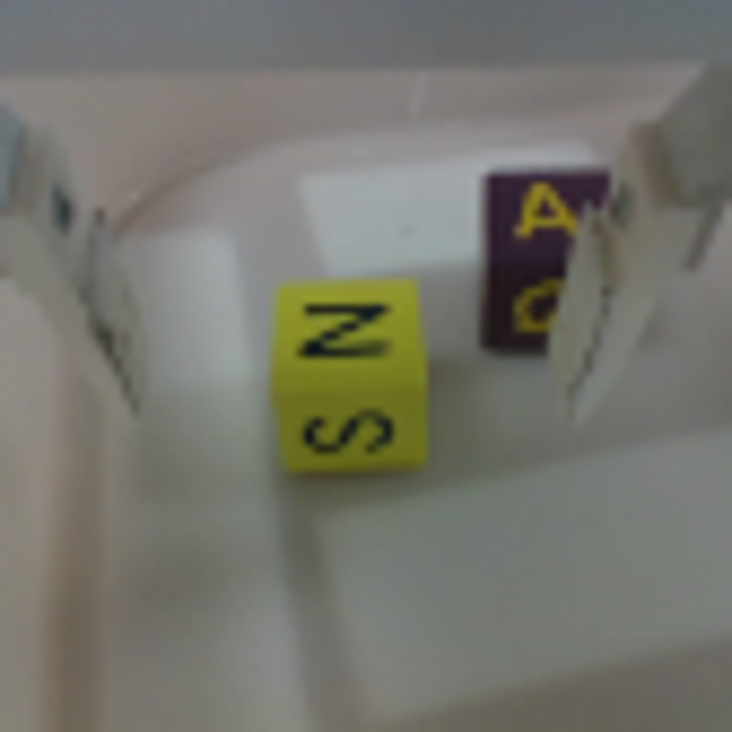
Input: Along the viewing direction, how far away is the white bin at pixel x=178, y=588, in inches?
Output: 7.6
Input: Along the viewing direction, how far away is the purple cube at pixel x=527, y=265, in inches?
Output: 8.3
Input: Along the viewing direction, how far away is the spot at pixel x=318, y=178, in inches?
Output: 10.7
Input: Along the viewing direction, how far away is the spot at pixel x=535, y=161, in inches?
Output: 10.8
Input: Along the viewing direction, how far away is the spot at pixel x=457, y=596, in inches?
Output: 7.5
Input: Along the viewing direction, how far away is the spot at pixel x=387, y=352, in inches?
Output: 7.6
